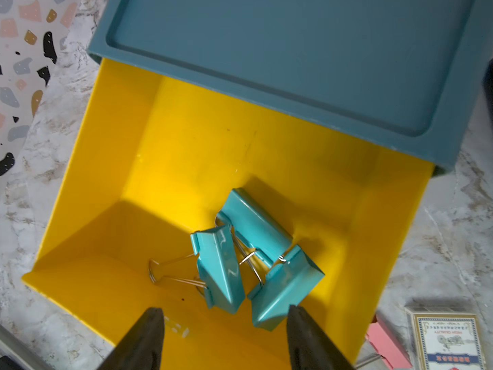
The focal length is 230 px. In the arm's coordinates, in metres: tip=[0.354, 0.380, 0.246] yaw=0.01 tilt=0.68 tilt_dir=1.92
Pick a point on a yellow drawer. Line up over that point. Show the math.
Yellow drawer: pixel (102, 183)
Where the gripper would land: (252, 283)
Offset right in the image ≈ -0.110 m
Offset up in the image ≈ 0.066 m
Image right, in the arm's axes = (cos(yaw), sin(yaw)) = (cos(0.01), sin(0.01)) = (1.000, 0.010)
Image up, in the arm's axes = (-sin(yaw), cos(yaw)) = (-0.010, 1.000)
Move = offset right * image right + offset up * image up = -0.110 * (1.000, 0.010) + 0.066 * (-0.010, 1.000) = (-0.111, 0.065) m
Goal = tip + move = (0.354, 0.380) + (-0.111, 0.065) = (0.243, 0.445) m
Distance to move = sqrt((-0.111)^2 + 0.065^2) = 0.129 m
Lined up to begin with (within 0.02 m)? 0.129 >= 0.02, so no
